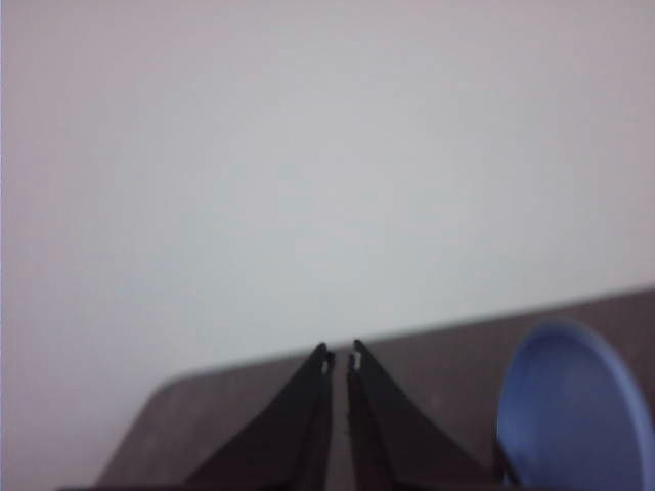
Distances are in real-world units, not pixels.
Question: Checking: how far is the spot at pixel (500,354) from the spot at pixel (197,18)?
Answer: 643 mm

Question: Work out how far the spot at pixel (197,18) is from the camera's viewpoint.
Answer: 650 mm

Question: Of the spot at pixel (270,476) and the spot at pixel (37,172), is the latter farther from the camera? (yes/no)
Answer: yes

